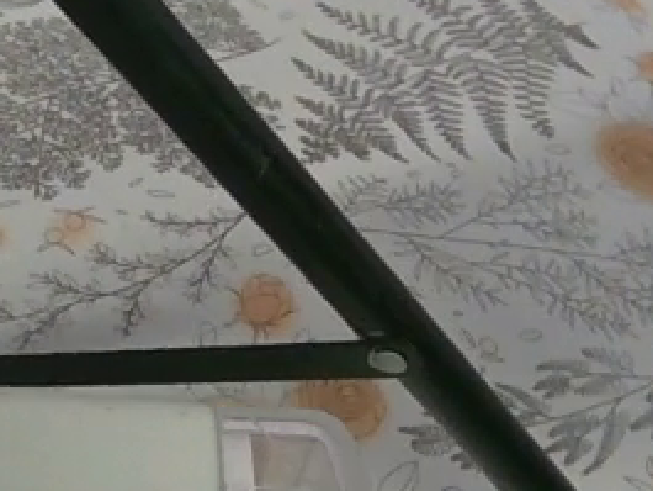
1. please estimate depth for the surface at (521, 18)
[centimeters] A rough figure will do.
47
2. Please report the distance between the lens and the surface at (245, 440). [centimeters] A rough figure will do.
9
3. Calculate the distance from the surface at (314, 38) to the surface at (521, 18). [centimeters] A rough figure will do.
10
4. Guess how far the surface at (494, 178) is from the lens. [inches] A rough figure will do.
16
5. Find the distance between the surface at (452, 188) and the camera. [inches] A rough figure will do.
16
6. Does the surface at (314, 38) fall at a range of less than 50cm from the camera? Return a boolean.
true
